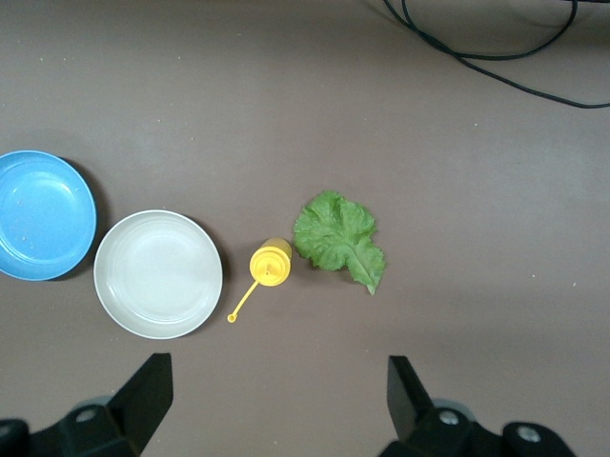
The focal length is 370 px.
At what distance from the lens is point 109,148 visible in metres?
0.569

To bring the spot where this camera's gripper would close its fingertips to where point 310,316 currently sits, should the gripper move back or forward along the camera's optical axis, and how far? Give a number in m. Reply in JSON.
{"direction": "forward", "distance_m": 0.418}

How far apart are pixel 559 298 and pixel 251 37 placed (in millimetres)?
622

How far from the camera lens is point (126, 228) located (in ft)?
1.827

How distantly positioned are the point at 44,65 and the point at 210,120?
0.270 meters

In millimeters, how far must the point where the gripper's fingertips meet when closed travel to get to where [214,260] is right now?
417

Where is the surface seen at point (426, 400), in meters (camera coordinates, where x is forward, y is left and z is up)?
(0.116, -0.038, -0.054)

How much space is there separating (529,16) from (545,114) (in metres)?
0.146

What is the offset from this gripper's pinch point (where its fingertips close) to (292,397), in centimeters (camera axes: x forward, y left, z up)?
(42.8, 1.4, -21.0)

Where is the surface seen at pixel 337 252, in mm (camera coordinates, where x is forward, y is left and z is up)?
(555, -46, -34)

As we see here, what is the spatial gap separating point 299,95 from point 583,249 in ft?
1.634

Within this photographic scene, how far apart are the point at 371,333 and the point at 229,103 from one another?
1.378 ft

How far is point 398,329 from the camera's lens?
22.84 inches

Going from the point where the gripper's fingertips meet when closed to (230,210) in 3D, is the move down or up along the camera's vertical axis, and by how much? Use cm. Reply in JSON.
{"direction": "up", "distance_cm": 8.9}

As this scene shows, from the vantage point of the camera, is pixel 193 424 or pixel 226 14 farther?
pixel 193 424

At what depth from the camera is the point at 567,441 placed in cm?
58.7

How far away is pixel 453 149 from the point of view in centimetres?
55.9

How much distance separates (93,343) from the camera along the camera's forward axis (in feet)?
1.940

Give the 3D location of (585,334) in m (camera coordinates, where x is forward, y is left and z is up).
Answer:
(0.574, -0.438, -0.165)

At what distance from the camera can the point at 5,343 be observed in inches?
23.39

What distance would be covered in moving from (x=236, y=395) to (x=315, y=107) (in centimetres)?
47.3

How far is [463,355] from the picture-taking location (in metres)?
0.581

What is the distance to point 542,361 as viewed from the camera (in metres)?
0.579
